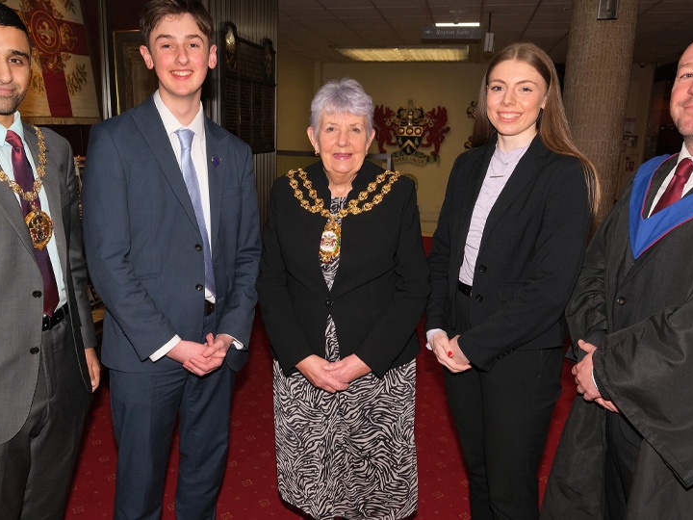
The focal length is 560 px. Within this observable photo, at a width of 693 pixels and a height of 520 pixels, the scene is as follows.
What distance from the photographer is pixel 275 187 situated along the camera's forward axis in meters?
2.18

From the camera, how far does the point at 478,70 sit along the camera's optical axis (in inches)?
494

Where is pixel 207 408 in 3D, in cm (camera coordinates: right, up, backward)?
(-53, -57, -214)

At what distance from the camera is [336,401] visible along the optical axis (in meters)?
2.10

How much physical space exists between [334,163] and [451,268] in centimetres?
58

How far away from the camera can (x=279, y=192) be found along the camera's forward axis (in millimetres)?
2150

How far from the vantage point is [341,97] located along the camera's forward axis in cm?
199

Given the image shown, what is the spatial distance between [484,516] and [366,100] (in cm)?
166

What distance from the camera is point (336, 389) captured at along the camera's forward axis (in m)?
2.02

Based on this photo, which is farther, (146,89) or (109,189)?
(146,89)

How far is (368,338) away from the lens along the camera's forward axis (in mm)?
2031

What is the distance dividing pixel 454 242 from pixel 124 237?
1152 millimetres

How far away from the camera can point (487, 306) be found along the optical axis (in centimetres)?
192

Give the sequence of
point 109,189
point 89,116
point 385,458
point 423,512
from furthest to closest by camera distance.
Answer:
point 89,116 > point 423,512 > point 385,458 > point 109,189

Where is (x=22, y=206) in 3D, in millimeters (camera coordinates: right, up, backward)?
(-977, 161, -1688)

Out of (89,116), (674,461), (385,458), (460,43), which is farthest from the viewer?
(460,43)

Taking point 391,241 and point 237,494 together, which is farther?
point 237,494

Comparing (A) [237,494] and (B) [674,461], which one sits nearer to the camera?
(B) [674,461]

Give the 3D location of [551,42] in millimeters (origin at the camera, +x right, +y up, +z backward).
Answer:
(3660, 3865, -9919)

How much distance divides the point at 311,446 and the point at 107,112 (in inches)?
119

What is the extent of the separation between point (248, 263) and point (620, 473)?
148 cm

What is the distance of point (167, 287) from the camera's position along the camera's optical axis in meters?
1.92

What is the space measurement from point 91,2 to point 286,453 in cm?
335
